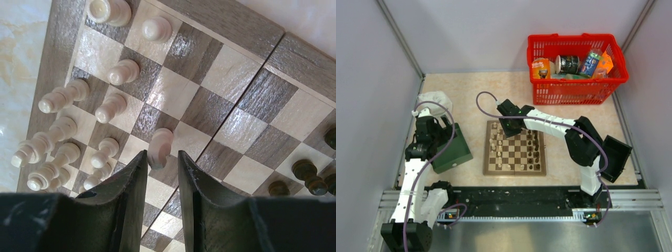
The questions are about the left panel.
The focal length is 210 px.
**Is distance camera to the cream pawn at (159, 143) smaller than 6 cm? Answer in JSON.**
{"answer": false}

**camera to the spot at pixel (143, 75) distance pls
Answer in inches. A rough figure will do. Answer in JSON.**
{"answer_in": 6}

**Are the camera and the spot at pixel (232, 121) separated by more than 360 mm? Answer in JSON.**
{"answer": false}

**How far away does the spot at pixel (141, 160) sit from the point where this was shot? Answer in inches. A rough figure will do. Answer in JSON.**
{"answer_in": 5}

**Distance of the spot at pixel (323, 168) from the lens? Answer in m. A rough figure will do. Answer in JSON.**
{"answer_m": 0.16}

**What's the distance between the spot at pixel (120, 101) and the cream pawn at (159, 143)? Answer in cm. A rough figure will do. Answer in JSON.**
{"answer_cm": 4}

